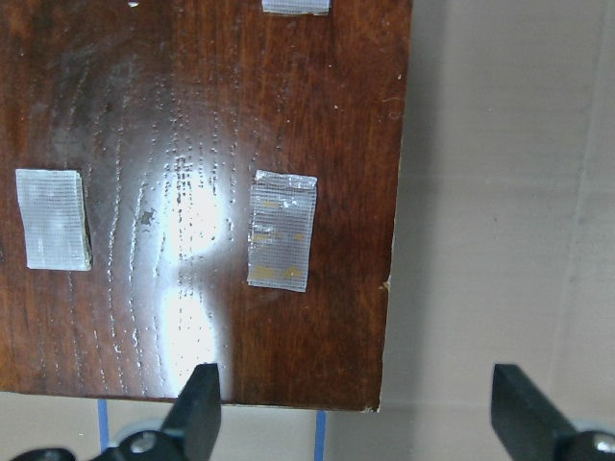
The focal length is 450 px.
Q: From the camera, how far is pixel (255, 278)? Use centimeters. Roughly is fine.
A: 24 centimeters
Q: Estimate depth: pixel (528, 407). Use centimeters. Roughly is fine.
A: 11 centimeters
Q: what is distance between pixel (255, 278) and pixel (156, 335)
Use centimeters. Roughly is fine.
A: 6 centimeters
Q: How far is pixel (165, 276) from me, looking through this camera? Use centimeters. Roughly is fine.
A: 24 centimeters
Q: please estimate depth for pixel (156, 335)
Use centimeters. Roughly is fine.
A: 25 centimeters
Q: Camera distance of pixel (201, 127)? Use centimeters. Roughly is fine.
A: 22 centimeters
